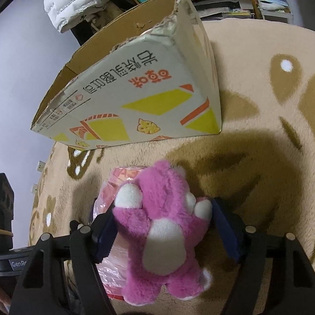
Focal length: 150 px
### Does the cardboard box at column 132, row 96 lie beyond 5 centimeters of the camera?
yes

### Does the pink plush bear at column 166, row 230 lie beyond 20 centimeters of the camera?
no

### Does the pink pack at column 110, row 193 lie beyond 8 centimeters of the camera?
yes

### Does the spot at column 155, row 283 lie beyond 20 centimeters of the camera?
no

